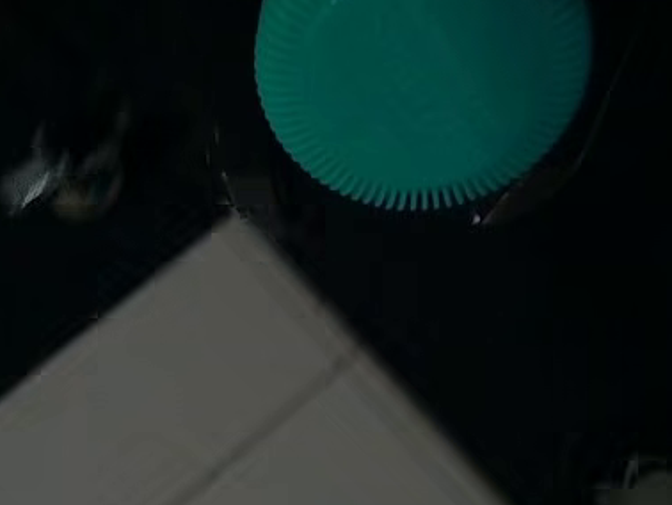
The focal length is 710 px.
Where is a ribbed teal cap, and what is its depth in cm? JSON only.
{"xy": [425, 50], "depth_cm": 6.6}
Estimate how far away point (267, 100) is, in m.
0.073
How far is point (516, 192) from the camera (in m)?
0.092
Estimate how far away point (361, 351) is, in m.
0.660
